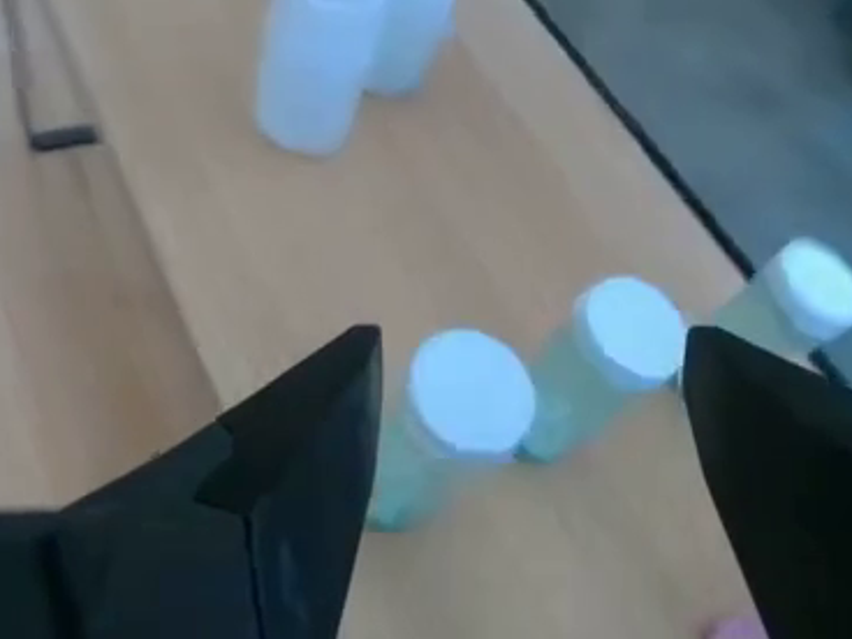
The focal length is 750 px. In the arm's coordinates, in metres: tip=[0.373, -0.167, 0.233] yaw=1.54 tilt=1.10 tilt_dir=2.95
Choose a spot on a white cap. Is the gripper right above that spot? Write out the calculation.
White cap: at (468, 394)
Going straight down, the gripper lands at: (376, 568)
Error right in the picture ≈ 0.003 m
Error up in the picture ≈ 0.015 m
Picture right, in the arm's axes = (cos(yaw), sin(yaw)) = (cos(1.54), sin(1.54)) = (0.031, 1.000)
Picture up, in the arm's axes = (-sin(yaw), cos(yaw)) = (-1.000, 0.031)
Move = error right × picture right + error up × picture up = 0.003 × (0.031, 1.000) + 0.015 × (-1.000, 0.031) = (-0.015, 0.003) m
Goal = tip + move = (0.373, -0.167) + (-0.015, 0.003) = (0.358, -0.164) m
Distance to move = √((-0.015)² + 0.003²) = 0.015 m
Lined up (within 0.02 m)? 0.015 < 0.02, so yes
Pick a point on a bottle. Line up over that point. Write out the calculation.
Bottle: at (612, 353)
Going straight down, the gripper lands at: (376, 568)
Error right in the picture ≈ 0.037 m
Error up in the picture ≈ 0.033 m
Picture right, in the arm's axes = (cos(yaw), sin(yaw)) = (cos(1.54), sin(1.54)) = (0.031, 1.000)
Picture up, in the arm's axes = (-sin(yaw), cos(yaw)) = (-1.000, 0.031)
Move = error right × picture right + error up × picture up = 0.037 × (0.031, 1.000) + 0.033 × (-1.000, 0.031) = (-0.032, 0.038) m
Goal = tip + move = (0.373, -0.167) + (-0.032, 0.038) = (0.341, -0.129) m
Distance to move = √((-0.032)² + 0.038²) = 0.050 m
Lined up before moving (within 0.02 m)? 0.050 ≥ 0.02, so no
